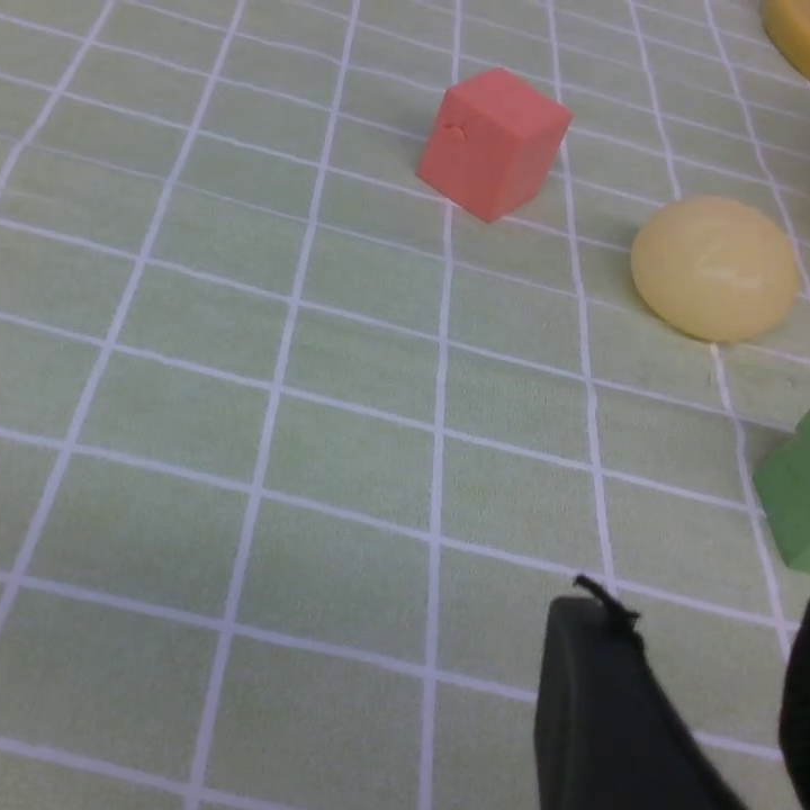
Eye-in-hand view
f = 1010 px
Can the hand, opened 0.1 m, get around the yellow bun?
A) No
B) Yes
Answer: B
